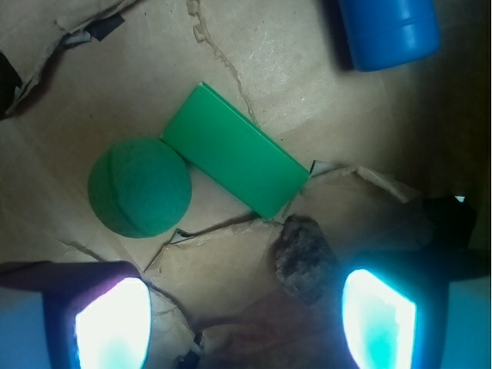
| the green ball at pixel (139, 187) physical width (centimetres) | 3.8 |
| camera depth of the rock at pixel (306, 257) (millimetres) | 121 |
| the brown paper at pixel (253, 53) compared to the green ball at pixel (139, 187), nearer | green ball |
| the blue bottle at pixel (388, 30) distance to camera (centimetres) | 8.4 |
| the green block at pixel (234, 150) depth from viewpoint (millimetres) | 107 |
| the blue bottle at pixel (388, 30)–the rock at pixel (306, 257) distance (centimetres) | 9.9 |
